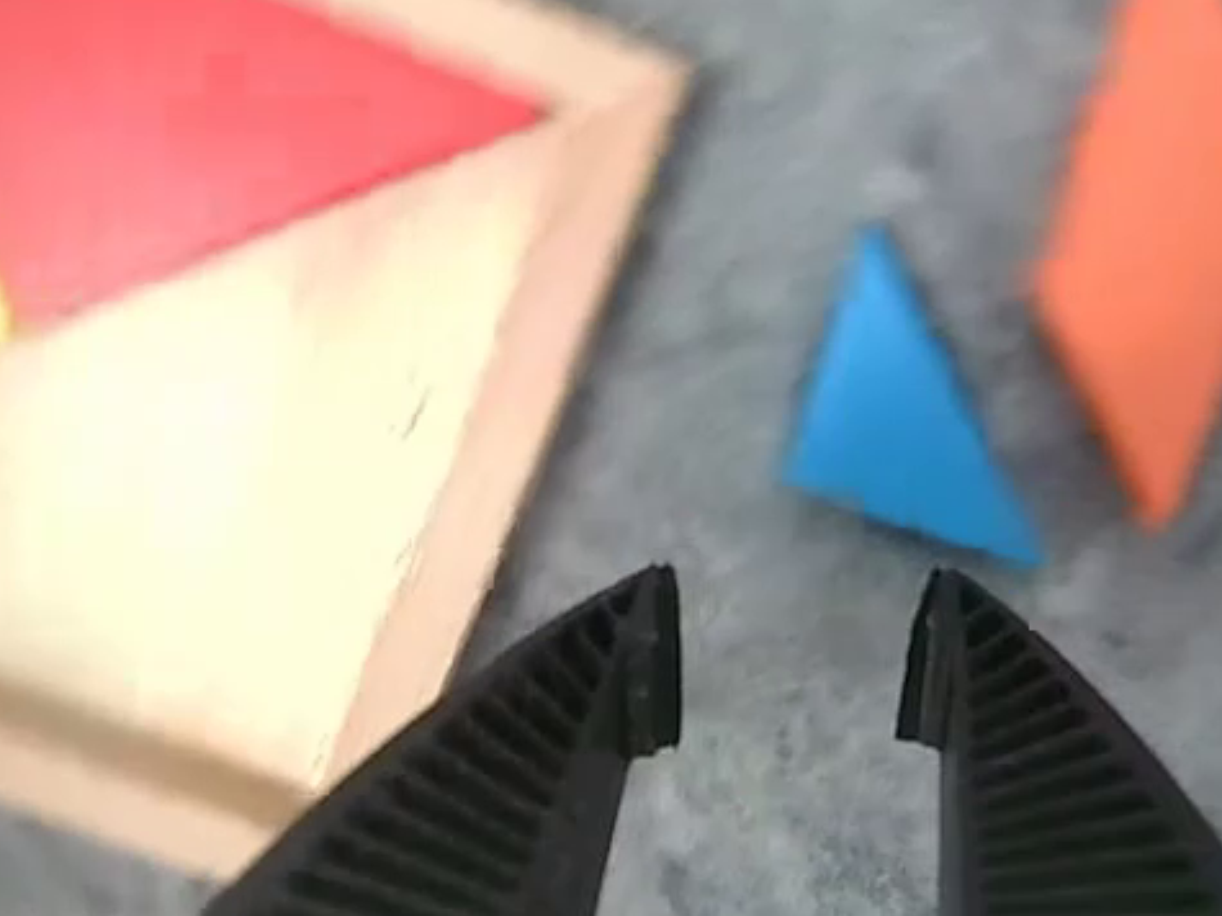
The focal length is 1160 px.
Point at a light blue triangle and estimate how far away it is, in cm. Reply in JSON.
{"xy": [896, 410], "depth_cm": 14.3}
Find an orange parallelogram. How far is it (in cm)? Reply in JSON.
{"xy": [1171, 209], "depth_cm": 13.8}
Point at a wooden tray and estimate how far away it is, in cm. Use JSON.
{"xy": [549, 322], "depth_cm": 13.9}
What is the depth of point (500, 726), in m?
0.10
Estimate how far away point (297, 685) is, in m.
0.15
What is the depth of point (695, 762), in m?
0.16
